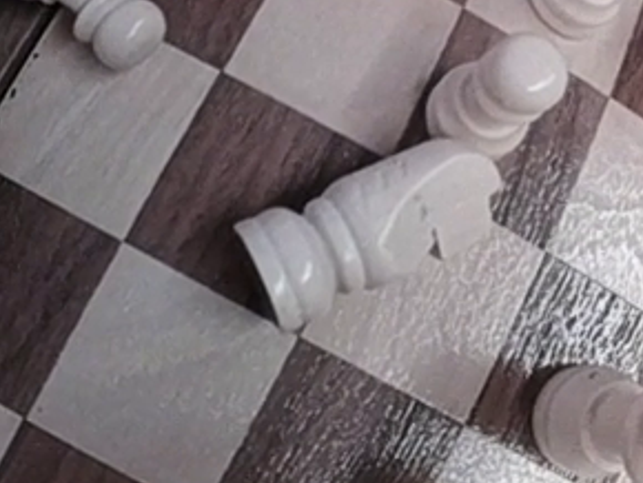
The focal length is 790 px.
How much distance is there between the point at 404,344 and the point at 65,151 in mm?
60

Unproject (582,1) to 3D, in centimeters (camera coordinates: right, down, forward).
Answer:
(4.4, -3.9, 12.1)

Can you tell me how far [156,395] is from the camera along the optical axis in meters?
0.11

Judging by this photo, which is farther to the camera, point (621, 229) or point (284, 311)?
point (621, 229)

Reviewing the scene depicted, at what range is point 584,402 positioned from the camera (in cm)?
10.9

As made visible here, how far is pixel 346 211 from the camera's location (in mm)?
105

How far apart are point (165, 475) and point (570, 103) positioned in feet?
0.29

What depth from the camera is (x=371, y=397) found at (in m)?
0.12

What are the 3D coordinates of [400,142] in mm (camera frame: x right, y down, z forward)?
(13, -15, 123)

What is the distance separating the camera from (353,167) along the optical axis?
4.78 inches

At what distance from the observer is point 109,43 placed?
108mm

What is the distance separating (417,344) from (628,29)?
0.07m

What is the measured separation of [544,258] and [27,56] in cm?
8.9

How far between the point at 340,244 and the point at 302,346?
2.0 centimetres

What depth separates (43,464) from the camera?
0.355ft

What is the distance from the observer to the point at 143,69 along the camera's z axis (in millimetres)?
118

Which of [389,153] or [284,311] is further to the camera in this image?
[389,153]

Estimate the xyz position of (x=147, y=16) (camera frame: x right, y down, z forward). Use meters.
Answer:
(-0.025, -0.033, 0.108)

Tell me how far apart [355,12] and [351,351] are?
54 mm

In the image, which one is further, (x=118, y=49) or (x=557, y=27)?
(x=557, y=27)

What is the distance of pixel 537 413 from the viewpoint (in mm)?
119
